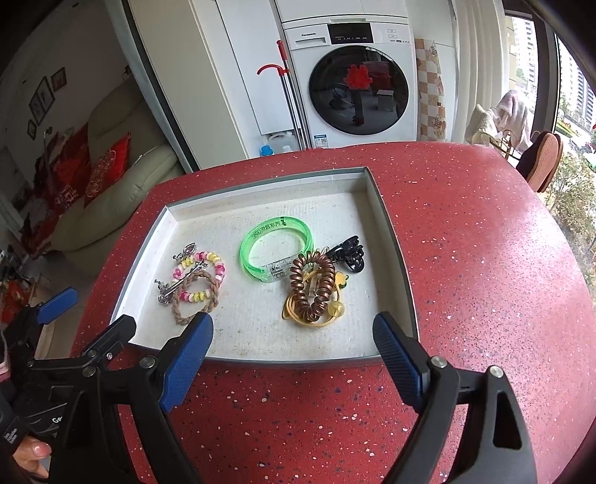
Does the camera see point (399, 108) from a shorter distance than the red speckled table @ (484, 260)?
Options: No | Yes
No
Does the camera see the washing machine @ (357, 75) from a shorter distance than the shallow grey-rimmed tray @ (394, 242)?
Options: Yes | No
No
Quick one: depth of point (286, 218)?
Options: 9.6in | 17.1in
9.6in
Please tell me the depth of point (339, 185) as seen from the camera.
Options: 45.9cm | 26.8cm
26.8cm
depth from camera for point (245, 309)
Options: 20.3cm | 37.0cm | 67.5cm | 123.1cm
20.3cm
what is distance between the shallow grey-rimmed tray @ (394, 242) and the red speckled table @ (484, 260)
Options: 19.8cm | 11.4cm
11.4cm
